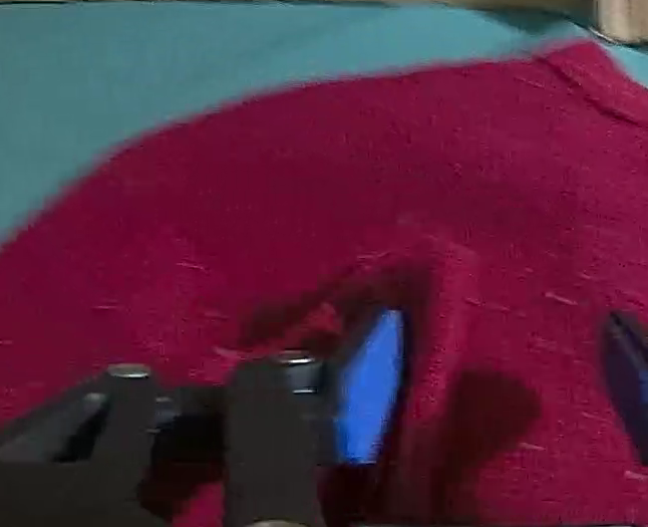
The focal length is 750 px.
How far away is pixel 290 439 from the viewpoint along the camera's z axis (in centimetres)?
8.2

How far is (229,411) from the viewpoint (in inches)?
3.44

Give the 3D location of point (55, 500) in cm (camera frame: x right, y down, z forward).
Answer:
(-2.8, 2.4, 7.0)

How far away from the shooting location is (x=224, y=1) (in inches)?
13.13

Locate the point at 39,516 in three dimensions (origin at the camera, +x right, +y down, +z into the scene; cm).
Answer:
(-2.8, 2.5, 6.7)

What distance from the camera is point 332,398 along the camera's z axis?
9.7 centimetres

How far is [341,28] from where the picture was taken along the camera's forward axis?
0.307 m

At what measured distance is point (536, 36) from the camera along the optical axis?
0.890 ft

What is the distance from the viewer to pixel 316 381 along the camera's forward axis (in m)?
0.101

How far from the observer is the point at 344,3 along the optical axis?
309 mm

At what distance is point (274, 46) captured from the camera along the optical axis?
32.2cm
